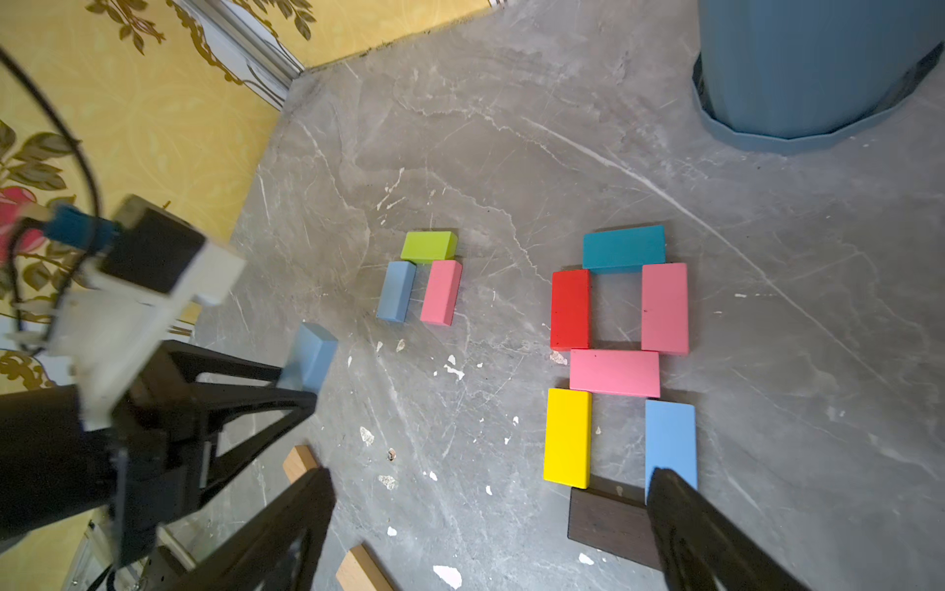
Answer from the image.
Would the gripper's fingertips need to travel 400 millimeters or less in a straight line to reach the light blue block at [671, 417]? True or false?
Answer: true
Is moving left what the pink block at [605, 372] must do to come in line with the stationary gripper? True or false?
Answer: true
